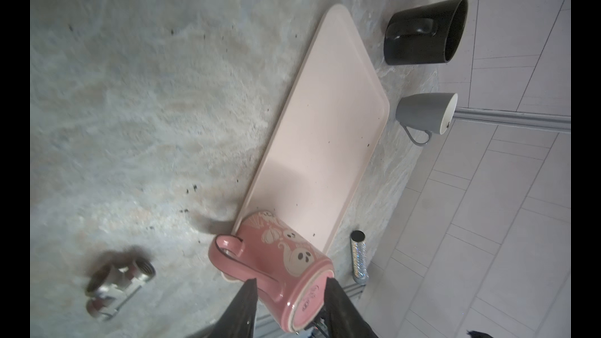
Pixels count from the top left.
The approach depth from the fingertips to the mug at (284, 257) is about 0.086 meters.
